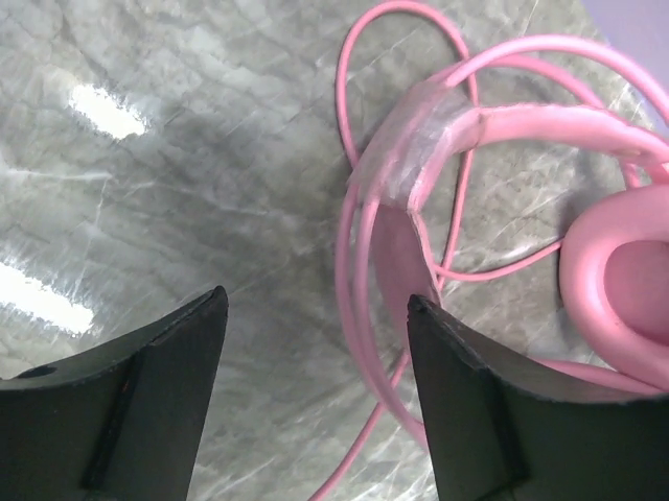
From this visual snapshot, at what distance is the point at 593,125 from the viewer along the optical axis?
0.158m

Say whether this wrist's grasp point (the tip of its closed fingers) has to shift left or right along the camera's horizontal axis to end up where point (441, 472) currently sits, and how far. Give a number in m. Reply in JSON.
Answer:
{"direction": "right", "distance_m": 0.033}

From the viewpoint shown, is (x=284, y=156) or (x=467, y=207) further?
(x=467, y=207)

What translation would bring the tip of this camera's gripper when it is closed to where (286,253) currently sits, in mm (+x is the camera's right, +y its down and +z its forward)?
(-15, -18, 34)

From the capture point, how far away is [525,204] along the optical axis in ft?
0.743

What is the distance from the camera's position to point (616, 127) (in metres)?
0.159

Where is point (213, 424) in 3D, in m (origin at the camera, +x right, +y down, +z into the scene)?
(-0.055, 0.079, 0.188)

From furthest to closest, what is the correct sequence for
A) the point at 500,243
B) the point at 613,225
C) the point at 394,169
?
1. the point at 500,243
2. the point at 613,225
3. the point at 394,169

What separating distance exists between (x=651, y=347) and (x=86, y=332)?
25.6 cm

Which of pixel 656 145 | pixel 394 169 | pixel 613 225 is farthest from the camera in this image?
pixel 613 225

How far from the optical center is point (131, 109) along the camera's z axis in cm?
15.0

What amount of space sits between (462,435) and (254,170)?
0.415 feet

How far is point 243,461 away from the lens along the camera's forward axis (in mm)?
198

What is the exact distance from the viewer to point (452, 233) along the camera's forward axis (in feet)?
0.691

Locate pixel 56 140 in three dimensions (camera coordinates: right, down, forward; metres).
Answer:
(-0.098, -0.040, 0.143)

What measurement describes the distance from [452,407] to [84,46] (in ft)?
0.537

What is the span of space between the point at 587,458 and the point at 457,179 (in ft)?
0.566

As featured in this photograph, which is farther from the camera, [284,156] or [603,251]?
[603,251]

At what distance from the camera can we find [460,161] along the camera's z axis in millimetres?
205

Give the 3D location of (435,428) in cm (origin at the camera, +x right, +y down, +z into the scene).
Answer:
(2.8, 4.8, 11.0)

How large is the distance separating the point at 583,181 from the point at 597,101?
0.046 metres

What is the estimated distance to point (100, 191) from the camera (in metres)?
0.152

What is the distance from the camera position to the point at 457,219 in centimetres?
21.0

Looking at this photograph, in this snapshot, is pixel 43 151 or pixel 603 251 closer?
pixel 43 151

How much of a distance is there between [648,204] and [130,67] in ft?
0.708

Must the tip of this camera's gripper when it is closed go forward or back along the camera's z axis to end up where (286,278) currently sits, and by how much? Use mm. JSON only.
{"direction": "forward", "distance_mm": 36}

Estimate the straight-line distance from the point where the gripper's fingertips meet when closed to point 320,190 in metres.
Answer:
0.056
